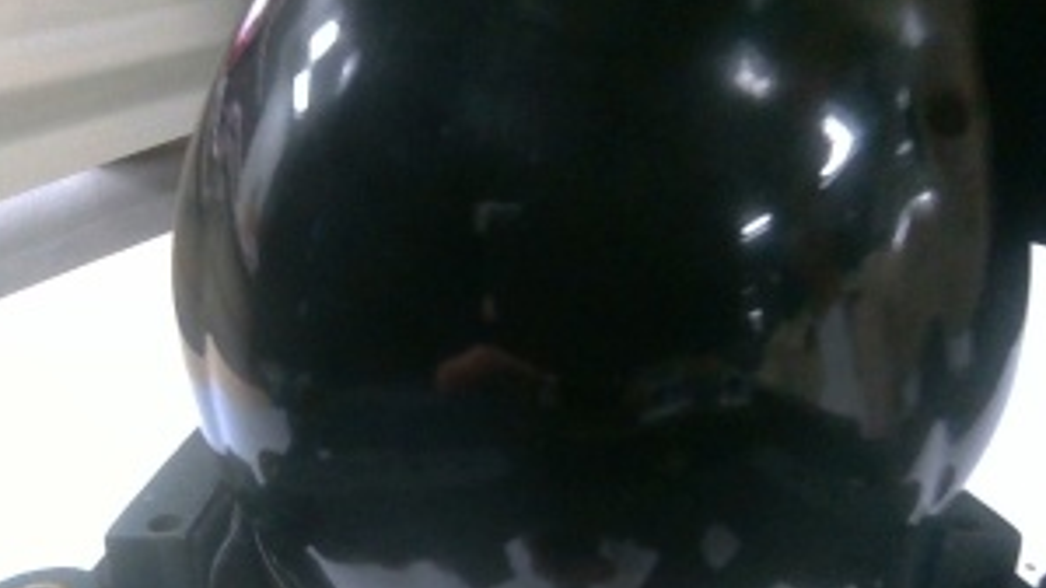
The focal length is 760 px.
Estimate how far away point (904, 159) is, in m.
0.048
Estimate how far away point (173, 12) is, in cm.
143.7
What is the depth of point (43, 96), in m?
1.302
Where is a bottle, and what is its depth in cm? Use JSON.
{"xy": [603, 285], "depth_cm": 4.8}
